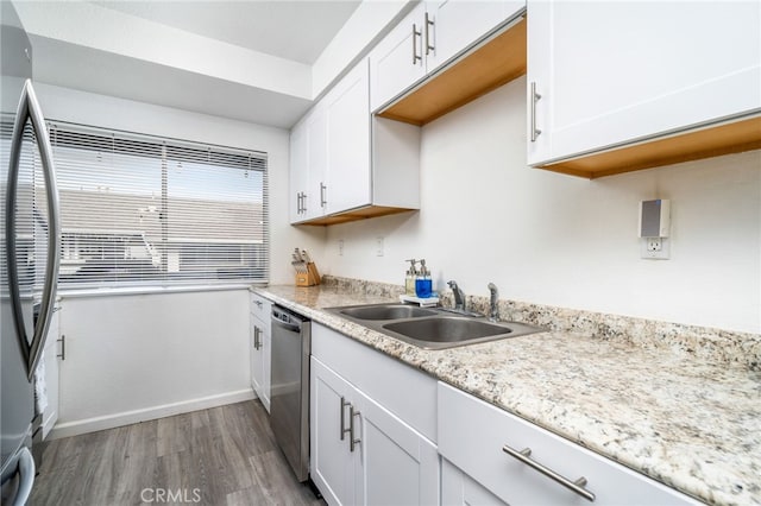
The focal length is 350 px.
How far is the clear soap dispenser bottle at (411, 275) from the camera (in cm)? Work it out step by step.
Endpoints: (412, 258), (410, 295)
Physical span ≈ 19.7 cm
Apparent span = √((412 - 410)² + (295 - 258)²) = 37 px
Depth = focal length · physical span / apparent span = 350 · 19.7 / 37 = 186.4 cm
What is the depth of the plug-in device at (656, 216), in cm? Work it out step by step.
Endpoints: (654, 199), (654, 238)
Physical span ≈ 11.1 cm
Apparent span = 238 - 199 = 39 px
Depth = focal length · physical span / apparent span = 350 · 11.1 / 39 = 99.6 cm
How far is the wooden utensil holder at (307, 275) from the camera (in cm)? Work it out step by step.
Endpoints: (295, 275), (320, 275)
Physical span ≈ 21.2 cm
Apparent span = 320 - 295 = 25 px
Depth = focal length · physical span / apparent span = 350 · 21.2 / 25 = 296.8 cm
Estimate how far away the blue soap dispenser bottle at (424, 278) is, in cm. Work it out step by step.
Endpoints: (422, 259), (424, 298)
Physical span ≈ 19.9 cm
Apparent span = √((424 - 422)² + (298 - 259)²) = 39 px
Depth = focal length · physical span / apparent span = 350 · 19.9 / 39 = 178.6 cm
